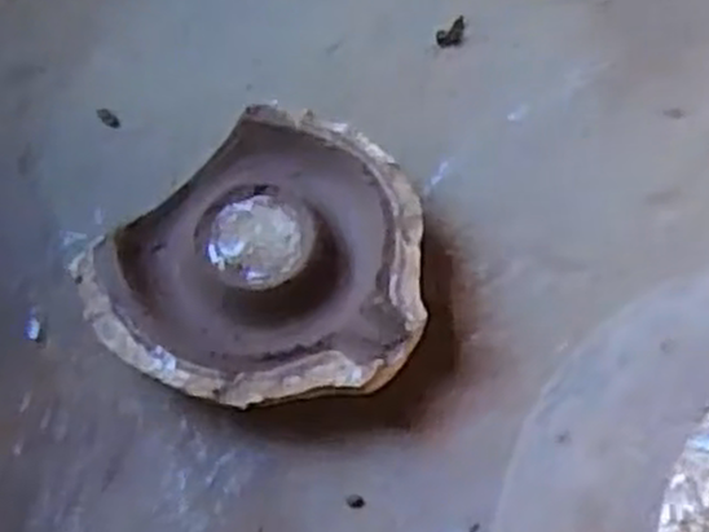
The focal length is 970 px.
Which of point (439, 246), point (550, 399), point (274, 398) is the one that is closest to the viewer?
point (550, 399)

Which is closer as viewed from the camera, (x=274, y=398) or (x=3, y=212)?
(x=274, y=398)

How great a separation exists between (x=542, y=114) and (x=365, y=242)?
0.267 metres

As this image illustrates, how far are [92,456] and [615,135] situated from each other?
590mm

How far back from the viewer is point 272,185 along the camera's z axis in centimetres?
86.4

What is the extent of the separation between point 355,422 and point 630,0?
0.553 meters

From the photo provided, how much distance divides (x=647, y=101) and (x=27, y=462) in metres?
0.688

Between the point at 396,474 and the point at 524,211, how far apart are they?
0.290 m

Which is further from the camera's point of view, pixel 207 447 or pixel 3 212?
pixel 3 212

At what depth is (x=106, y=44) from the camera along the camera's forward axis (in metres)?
1.026

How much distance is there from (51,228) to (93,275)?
0.416ft

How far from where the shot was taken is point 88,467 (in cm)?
82.6

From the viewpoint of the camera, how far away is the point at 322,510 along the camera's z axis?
2.671 feet

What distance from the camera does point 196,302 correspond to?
32.17 inches

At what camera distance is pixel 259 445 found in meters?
0.835

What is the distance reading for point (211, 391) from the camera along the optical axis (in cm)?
77.3

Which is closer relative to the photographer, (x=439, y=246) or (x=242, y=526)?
(x=242, y=526)

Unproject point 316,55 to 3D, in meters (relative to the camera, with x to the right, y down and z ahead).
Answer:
(-0.041, -0.225, 1.024)

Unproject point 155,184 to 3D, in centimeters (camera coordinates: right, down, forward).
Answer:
(-19.7, -8.1, 95.1)

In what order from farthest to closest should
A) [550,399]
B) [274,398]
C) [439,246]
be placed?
[439,246] > [274,398] > [550,399]

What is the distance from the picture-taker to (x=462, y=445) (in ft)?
2.733

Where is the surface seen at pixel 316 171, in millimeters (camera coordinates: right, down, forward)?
(-35, -86, 876)

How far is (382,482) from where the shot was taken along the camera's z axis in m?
0.826
